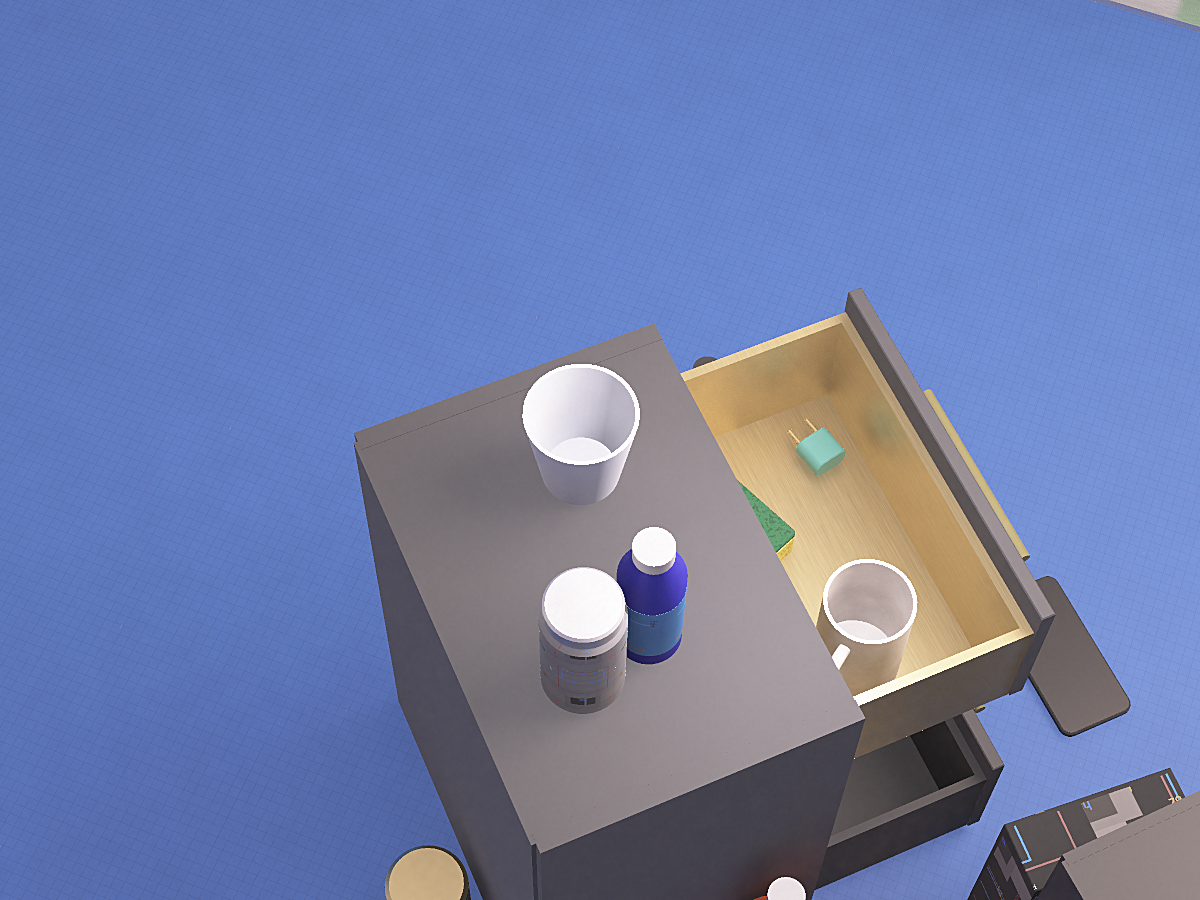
Input: What's the z-distance of the phone near 1074,671 from the camera? In cm, please. No need to be exact. Say it as you would aloud.
Output: Two hundred sixteen centimetres
Input: Estimate, in the real 3D scene, the distance from pixel 688,290 to the charger near 818,449. In cm, please. No need to be exact. Say it as you would aloud.
Output: Fifty-five centimetres
Input: For the log: distance between the mug near 867,615 and the phone near 1074,671? In cm, please. No need to be exact. Say it as you would aloud.
Output: Forty-five centimetres
